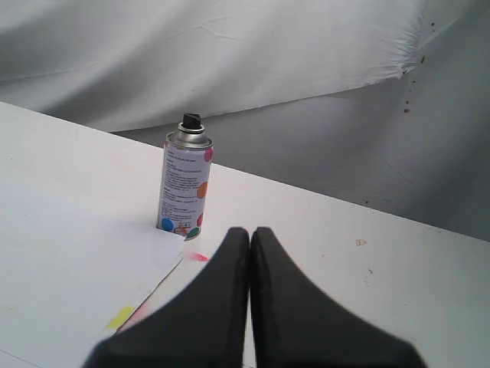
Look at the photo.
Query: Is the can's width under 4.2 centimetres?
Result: no
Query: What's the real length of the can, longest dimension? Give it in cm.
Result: 15.6
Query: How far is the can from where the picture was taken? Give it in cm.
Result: 45.9
